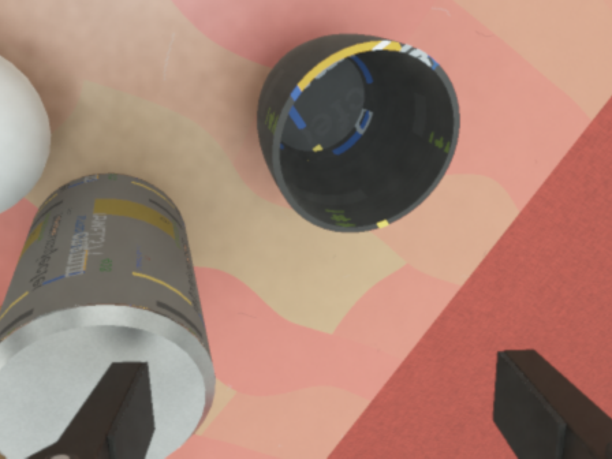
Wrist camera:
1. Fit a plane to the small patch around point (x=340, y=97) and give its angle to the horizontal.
0 degrees
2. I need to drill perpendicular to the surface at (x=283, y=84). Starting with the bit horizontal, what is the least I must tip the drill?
2 degrees
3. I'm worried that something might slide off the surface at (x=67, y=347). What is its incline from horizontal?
0 degrees
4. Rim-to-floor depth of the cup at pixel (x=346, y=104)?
6.2 centimetres
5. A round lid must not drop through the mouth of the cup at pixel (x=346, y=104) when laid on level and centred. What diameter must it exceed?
6.8 centimetres
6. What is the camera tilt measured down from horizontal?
56 degrees
